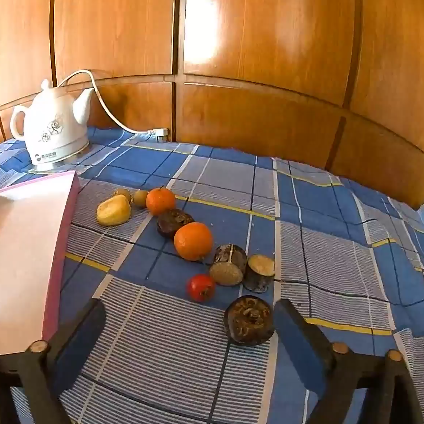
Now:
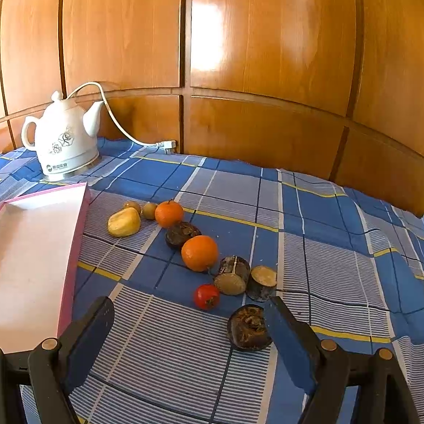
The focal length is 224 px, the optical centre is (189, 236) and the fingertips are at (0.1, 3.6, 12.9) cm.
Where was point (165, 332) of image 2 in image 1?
[157, 326]
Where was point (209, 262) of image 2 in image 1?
[203, 250]
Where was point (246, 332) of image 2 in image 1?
[244, 326]
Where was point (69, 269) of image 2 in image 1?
[55, 260]
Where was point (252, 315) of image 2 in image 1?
[250, 307]
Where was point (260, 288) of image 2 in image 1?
[258, 278]
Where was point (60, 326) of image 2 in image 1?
[47, 321]
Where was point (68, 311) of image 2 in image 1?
[54, 305]
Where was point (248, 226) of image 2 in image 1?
[243, 214]
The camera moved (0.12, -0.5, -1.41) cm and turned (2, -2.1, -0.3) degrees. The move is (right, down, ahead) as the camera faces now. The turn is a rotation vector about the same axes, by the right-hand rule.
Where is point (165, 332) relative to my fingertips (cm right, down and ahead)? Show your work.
Match in image 1: (157, 326)
Lens distortion: small
With the camera's turn undone = (157, 326) rotated by (-2, 2.1, 0.3) degrees = (164, 335)
Shift in y = 335 - 332 = 3 px, too small to triangulate
Depth by eye: about 19.8 cm
Right of the camera: about -2.3 cm
Down from the camera: about 9.2 cm
Offset = (right, down, depth) - fingertips = (-2.3, 9.2, 19.8) - (0.1, 3.6, 12.9) = (-2.4, 5.6, 6.9) cm
Between the fingers? no
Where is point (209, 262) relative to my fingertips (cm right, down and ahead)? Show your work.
Match in image 1: (203, 250)
Lens distortion: small
With the camera's turn undone = (203, 250) rotated by (-2, 2.1, 0.3) degrees = (211, 258)
Shift in y = 258 - 262 = -4 px, too small to triangulate
Depth by eye: about 24.3 cm
Right of the camera = (x - centre x) * depth / focal length = (209 - 189) * 24.3 / 224 = 2.2 cm
Down from the camera = (y - centre y) * depth / focal length = (262 - 236) * 24.3 / 224 = 2.8 cm
Offset = (right, down, depth) - fingertips = (2.2, 2.8, 24.3) - (0.1, 3.6, 12.9) = (2.1, -0.8, 11.4) cm
Between the fingers? no
